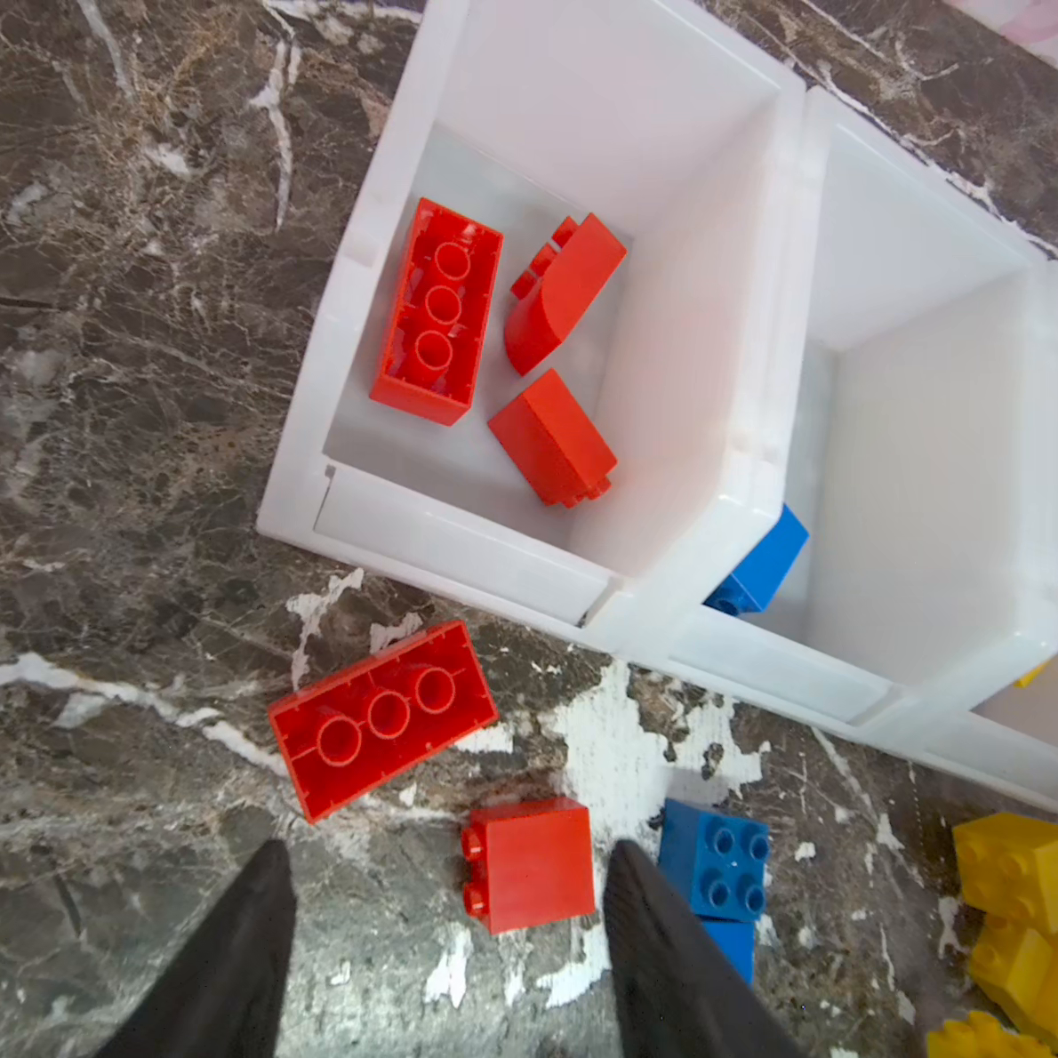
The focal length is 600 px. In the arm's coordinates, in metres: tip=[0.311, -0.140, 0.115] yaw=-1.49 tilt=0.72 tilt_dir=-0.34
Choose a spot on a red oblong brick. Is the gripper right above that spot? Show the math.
Red oblong brick: pixel (381, 721)
Spot straight below the gripper: (340, 775)
Error right in the image ≈ 0.012 m
Error up in the image ≈ 0.014 m
Image right, in the arm's axes = (cos(yaw), sin(yaw)) = (cos(-1.49), sin(-1.49)) = (0.081, -0.997)
Image up, in the arm's axes = (-sin(yaw), cos(yaw)) = (0.997, 0.081)
Move = error right × image right + error up × image up = 0.012 × (0.081, -0.997) + 0.014 × (0.997, 0.081) = (0.015, -0.011) m
New position = tip + move = (0.311, -0.140) + (0.015, -0.011) = (0.326, -0.151) m
Distance to move = √(0.015² + (-0.011)²) = 0.019 m
Lined up (within 0.02 m)? 0.019 < 0.02, so yes
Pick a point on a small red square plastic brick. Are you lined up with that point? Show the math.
Small red square plastic brick: pixel (528, 872)
Spot straight below the gripper: (340, 775)
Error right in the image ≈ 0.063 m
Error up in the image ≈ -0.033 m
Image right, in the arm's axes = (cos(yaw), sin(yaw)) = (cos(-1.49), sin(-1.49)) = (0.081, -0.997)
Image up, in the arm's axes = (-sin(yaw), cos(yaw)) = (0.997, 0.081)
Move = error right × image right + error up × image up = 0.063 × (0.081, -0.997) + (-0.033) × (0.997, 0.081) = (-0.028, -0.065) m
New position = tip + move = (0.311, -0.140) + (-0.028, -0.065) = (0.283, -0.205) m
Distance to move = √((-0.028)² + (-0.065)²) = 0.071 m
Lined up (within 0.02 m)? 0.071 ≥ 0.02, so no
